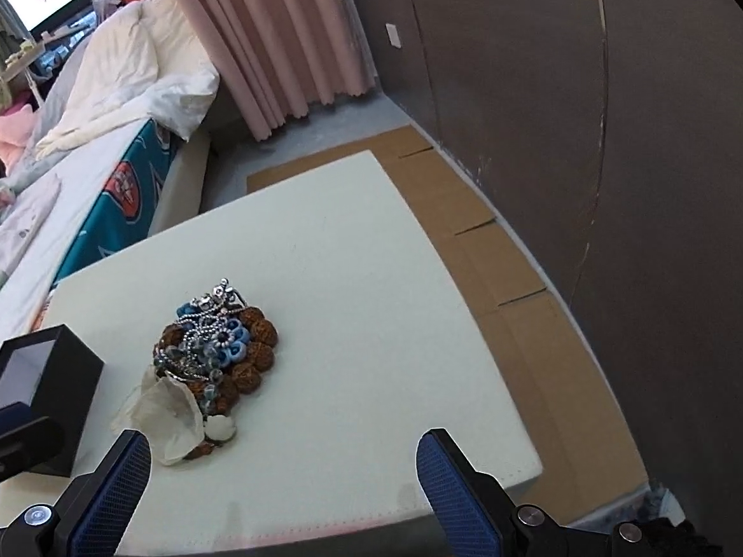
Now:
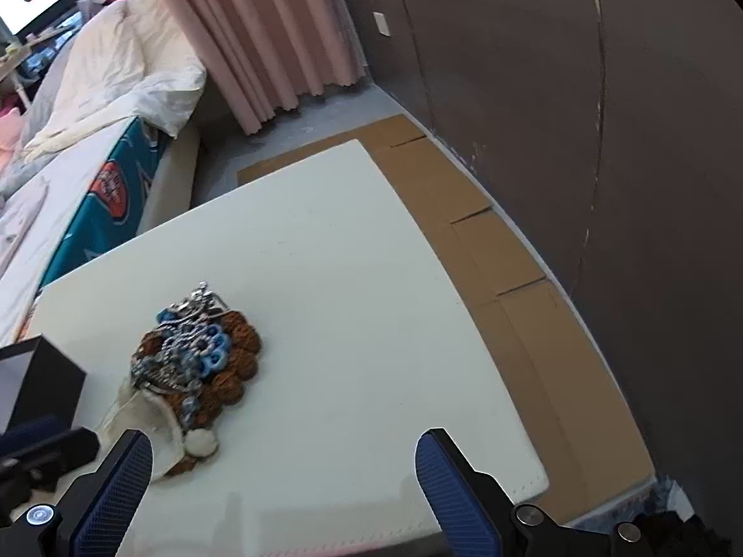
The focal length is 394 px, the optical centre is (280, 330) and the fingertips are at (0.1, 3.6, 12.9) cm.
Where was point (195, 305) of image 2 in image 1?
[216, 300]
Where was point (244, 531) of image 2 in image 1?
[259, 510]
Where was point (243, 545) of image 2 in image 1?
[259, 524]
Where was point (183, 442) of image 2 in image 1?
[203, 427]
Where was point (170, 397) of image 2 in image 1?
[191, 385]
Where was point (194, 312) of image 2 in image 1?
[215, 307]
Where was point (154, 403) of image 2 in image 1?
[178, 389]
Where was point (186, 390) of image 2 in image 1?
[206, 379]
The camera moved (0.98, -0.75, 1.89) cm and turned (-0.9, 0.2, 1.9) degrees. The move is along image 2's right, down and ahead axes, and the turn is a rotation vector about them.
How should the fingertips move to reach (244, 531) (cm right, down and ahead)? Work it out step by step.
Same point in image 1: (259, 510)
Lens distortion: too large to triangulate
Depth ~ 18.6 cm
Right of the camera ~ -1.9 cm
Down from the camera ~ 10.5 cm
From the fingertips = (right, down, depth) - fingertips = (-1.9, 10.5, 18.6) - (0.1, 3.6, 12.9) = (-2.0, 6.9, 5.7) cm
Would closing now pinch that exact spot? no
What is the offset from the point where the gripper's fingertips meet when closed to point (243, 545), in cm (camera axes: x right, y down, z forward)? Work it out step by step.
Same point in image 1: (259, 524)
Lens distortion: too large to triangulate
Depth ~ 18.1 cm
Right of the camera ~ -1.9 cm
Down from the camera ~ 11.2 cm
From the fingertips = (right, down, depth) - fingertips = (-1.9, 11.2, 18.1) - (0.1, 3.6, 12.9) = (-2.0, 7.6, 5.2) cm
Would closing now pinch that exact spot? no
